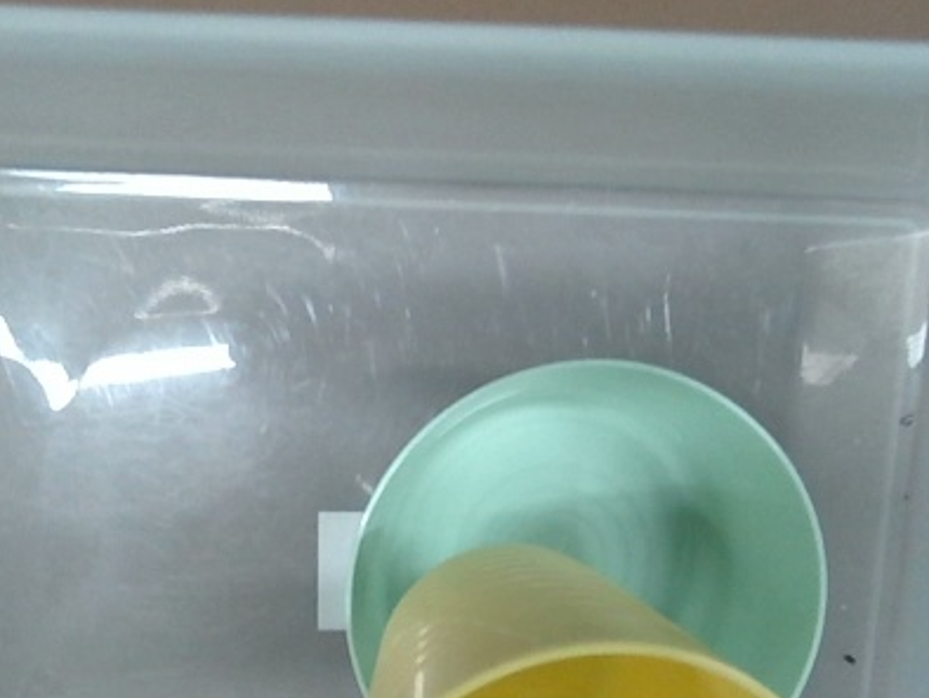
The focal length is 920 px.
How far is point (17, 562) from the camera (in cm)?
26.2
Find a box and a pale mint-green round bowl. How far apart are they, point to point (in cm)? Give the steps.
Box: at (60, 314), depth ≈ 25.1 cm
Pale mint-green round bowl: at (614, 463), depth ≈ 26.7 cm
Difference across the image ≈ 16.1 cm
Depth difference = 26.7 − 25.1 = 1.6 cm
Distance = √(difference across the image² + depth difference²) = √(16.1² + 1.6²) = 16.2 cm
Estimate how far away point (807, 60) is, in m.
0.160
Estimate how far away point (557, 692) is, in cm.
24.2
